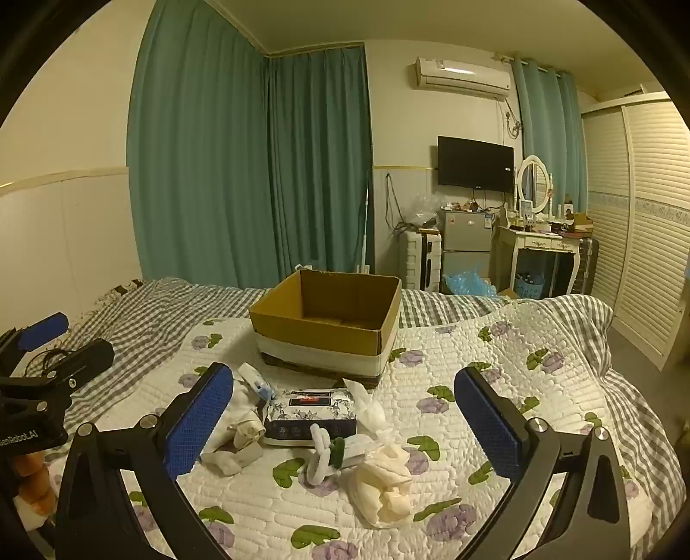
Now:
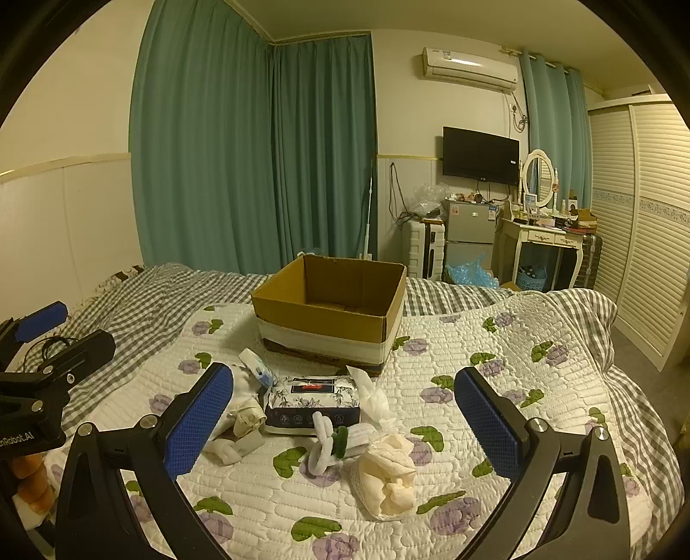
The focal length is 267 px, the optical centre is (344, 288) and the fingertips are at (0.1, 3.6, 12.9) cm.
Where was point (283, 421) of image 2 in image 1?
[282, 433]
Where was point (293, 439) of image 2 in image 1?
[292, 450]
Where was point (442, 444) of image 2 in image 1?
[438, 453]
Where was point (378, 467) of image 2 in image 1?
[375, 477]
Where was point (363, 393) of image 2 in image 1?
[360, 405]
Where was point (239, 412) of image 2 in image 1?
[239, 425]
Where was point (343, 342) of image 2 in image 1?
[339, 356]
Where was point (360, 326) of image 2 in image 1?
[356, 340]
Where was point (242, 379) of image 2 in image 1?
[241, 392]
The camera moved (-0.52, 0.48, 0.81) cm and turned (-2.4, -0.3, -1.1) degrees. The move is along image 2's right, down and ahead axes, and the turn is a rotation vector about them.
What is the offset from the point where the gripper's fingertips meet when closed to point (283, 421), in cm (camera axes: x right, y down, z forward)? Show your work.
In image 1: (282, 433)
Lens distortion: too large to triangulate
Depth by eye ≈ 27.1 cm
Right of the camera ≈ -6.9 cm
Down from the camera ≈ 15.2 cm
From the fingertips = (right, down, depth) - fingertips = (-6.9, 15.2, 27.1) - (0.1, 3.6, 12.9) = (-7.0, 11.6, 14.2) cm
Between the fingers? no
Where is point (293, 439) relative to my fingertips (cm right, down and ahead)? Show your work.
In image 1: (292, 450)
Lens distortion: too large to triangulate
Depth by eye ≈ 27.4 cm
Right of the camera ≈ -6.0 cm
Down from the camera ≈ 17.8 cm
From the fingertips = (right, down, depth) - fingertips = (-6.0, 17.8, 27.4) - (0.1, 3.6, 12.9) = (-6.1, 14.2, 14.5) cm
Between the fingers? no
